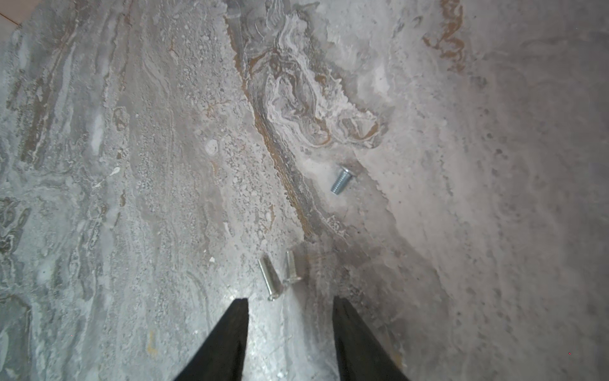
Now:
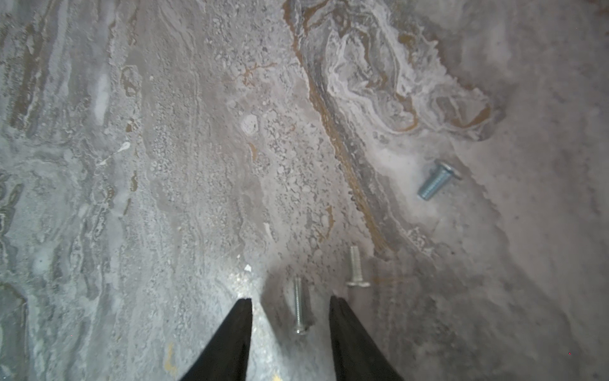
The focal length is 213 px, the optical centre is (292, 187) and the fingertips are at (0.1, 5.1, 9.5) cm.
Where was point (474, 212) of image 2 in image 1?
[371, 201]
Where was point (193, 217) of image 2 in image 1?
[169, 223]
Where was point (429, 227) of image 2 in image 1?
[341, 214]
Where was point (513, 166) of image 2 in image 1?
[395, 165]
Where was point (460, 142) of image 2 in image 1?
[359, 150]
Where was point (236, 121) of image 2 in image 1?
[201, 145]
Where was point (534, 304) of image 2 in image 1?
[415, 265]
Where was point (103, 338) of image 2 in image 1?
[96, 332]
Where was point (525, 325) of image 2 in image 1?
[410, 281]
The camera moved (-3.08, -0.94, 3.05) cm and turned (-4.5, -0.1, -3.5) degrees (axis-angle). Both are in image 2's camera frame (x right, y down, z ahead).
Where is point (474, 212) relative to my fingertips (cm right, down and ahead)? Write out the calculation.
In image 1: (371, 201)
Lens distortion: small
Corrected for the turn = (371, 201) rotated by (4.5, 0.1, 3.5) degrees = (371, 189)
Parallax in x = 371 - 474 = -103 px
Pixels from centre = 371 - 292 = 79 px
Depth = (focal length × move right - pixels from centre × move ahead) / parallax = (213 × (-3.08) - 79 × 3.05) / (-103) = (-656.04 - 240.95) / (-103) = -896.99 / (-103) = 8.7 cm
Right of the camera = (x - centre x) × depth / focal length = (474 - 292) × 8.7 / 213 = 7.4 cm
Down from the camera = (y - centre y) × depth / focal length = (212 - 187) × 8.7 / 213 = 1.0 cm
Offset = (right, down, depth) - fingertips = (7.4, 1.0, 8.7) - (0.1, 5.1, 9.5) = (7.3, -4.1, -0.8) cm
If I closed now, would that point be between the fingertips? no
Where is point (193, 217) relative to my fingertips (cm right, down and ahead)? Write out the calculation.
In image 1: (169, 223)
Lens distortion: small
Corrected for the turn = (169, 223) rotated by (4.5, 0.1, 3.5) degrees = (169, 199)
Parallax in x = 169 - 193 = -24 px
Pixels from centre = 169 - 292 = -123 px
Depth = (focal length × move right - pixels from centre × move ahead) / parallax = (213 × (-3.08) - (-123) × 3.05) / (-24) = (-656.04 - (-375.15)) / (-24) = -280.89 / (-24) = 11.7 cm
Right of the camera = (x - centre x) × depth / focal length = (193 - 292) × 11.7 / 213 = -5.4 cm
Down from the camera = (y - centre y) × depth / focal length = (217 - 187) × 11.7 / 213 = 1.6 cm
Offset = (right, down, depth) - fingertips = (-5.4, 1.6, 11.7) - (0.1, 5.1, 9.5) = (-5.5, -3.5, 2.2) cm
If I closed now, would that point be between the fingertips? no
